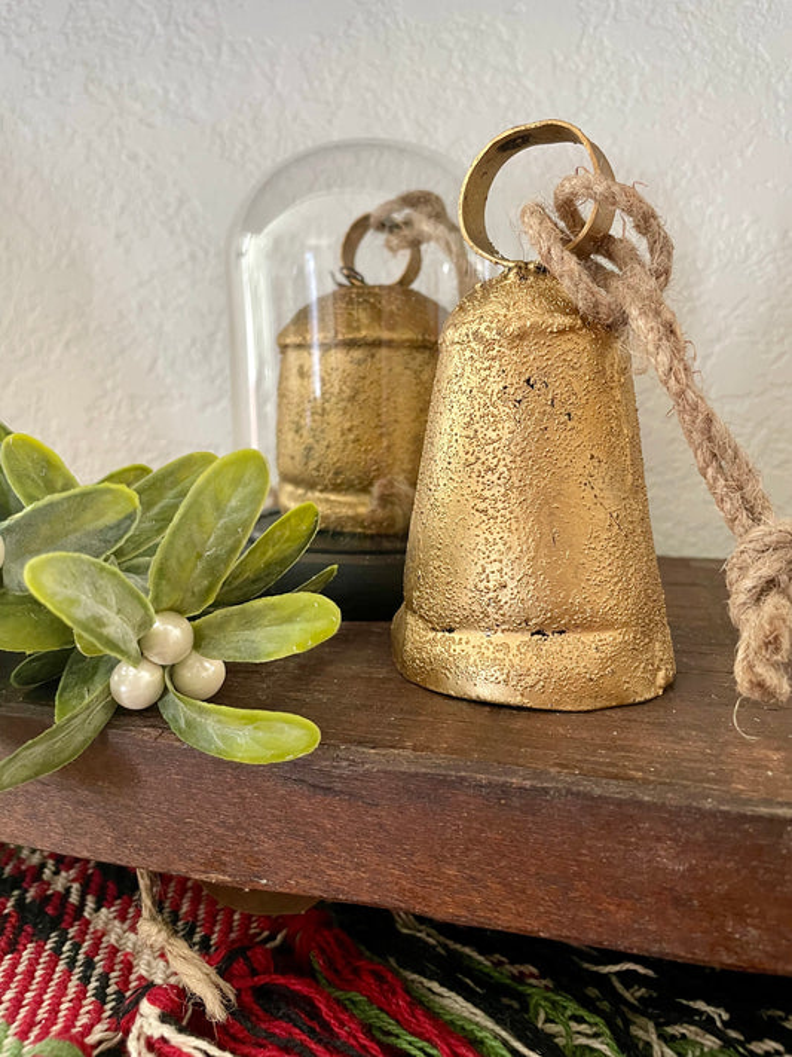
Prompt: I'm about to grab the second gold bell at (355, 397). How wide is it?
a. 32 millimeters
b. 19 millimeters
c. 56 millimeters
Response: c. 56 millimeters

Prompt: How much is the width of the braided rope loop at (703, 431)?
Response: 8 millimeters.

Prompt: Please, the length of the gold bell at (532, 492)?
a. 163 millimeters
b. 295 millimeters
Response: a. 163 millimeters

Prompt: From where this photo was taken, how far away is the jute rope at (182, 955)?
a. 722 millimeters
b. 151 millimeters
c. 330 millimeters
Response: c. 330 millimeters

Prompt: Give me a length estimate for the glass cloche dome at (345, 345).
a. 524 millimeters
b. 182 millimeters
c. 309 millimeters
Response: b. 182 millimeters

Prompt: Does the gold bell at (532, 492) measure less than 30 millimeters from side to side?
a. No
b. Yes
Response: a. No

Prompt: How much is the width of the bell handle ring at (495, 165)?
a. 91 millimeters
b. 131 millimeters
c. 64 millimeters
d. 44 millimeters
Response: d. 44 millimeters

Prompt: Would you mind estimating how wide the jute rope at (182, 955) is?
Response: 8 millimeters.

